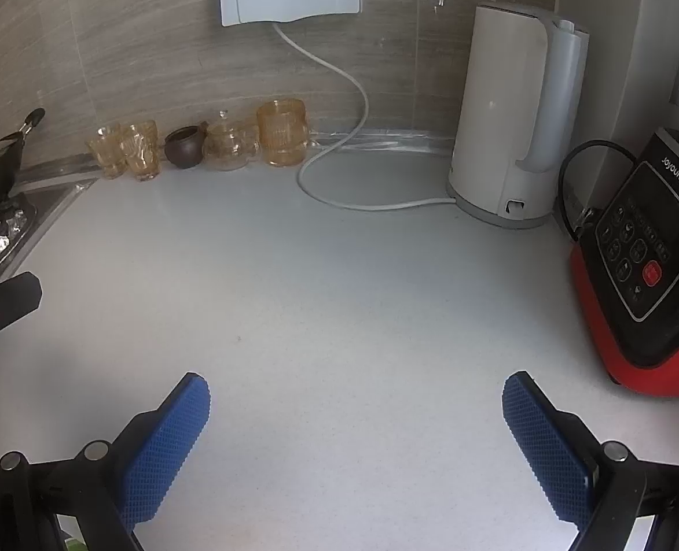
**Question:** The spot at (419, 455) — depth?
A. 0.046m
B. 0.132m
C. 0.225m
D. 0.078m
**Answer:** C. 0.225m

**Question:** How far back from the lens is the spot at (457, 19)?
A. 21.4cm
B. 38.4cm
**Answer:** B. 38.4cm

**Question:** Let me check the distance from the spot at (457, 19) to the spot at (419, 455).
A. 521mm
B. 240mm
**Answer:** A. 521mm

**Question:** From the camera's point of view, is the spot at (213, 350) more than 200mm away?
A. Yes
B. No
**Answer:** A. Yes

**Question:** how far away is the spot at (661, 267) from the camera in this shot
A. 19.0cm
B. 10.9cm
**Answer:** A. 19.0cm

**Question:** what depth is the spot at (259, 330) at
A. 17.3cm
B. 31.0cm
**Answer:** B. 31.0cm

